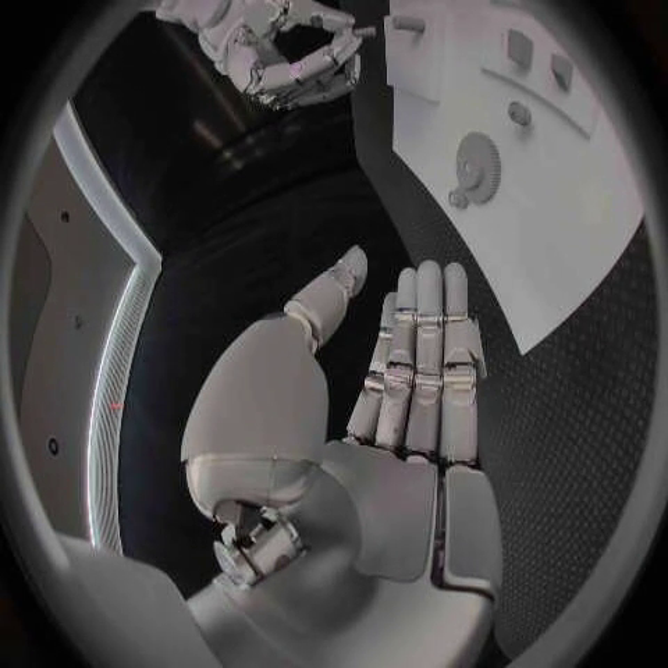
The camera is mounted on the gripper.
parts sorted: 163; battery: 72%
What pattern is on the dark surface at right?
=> small repeating dots
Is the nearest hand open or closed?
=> The nearest hand is open, with its fingers extended.
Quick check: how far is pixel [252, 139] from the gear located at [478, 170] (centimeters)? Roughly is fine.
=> Approximately 119 centimetres.
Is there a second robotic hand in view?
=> Yes, another robotic hand is visible at the top.
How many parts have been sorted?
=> 163 parts
